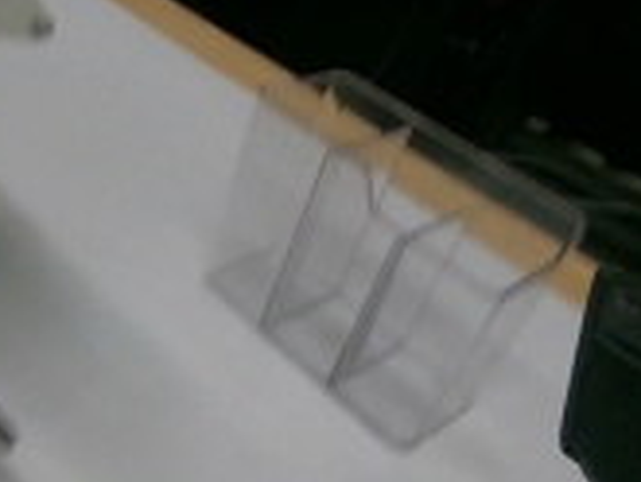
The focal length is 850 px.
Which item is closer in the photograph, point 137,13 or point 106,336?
point 106,336

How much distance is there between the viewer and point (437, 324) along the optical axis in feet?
1.087

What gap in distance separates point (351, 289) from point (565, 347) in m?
0.159

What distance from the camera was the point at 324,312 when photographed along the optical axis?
36.3cm

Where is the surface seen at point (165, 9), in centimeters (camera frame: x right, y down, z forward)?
(-13.4, -19.9, 72.1)

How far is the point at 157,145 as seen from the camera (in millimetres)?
498

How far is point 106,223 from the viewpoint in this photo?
1.375ft

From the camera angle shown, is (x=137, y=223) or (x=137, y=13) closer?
(x=137, y=223)

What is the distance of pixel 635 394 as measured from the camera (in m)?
0.089

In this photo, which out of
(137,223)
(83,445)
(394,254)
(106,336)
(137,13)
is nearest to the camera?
(83,445)

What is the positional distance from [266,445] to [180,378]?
4.5cm

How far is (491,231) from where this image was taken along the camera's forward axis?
371mm

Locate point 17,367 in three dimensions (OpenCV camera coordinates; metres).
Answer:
(-0.120, 0.050, 0.321)

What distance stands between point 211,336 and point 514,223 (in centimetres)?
13.5

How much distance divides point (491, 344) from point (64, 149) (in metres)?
0.257

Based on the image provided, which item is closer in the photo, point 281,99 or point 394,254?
point 394,254

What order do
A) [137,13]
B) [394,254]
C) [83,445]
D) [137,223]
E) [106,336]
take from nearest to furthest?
[83,445]
[394,254]
[106,336]
[137,223]
[137,13]

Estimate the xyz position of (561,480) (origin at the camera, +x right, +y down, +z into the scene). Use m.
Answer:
(0.098, 0.101, 0.377)

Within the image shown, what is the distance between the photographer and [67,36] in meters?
0.582

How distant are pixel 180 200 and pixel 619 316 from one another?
0.381 m

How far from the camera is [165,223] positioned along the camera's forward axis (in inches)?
17.17

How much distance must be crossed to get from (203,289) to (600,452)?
31.8 cm

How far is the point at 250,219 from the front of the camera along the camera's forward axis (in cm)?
37.6
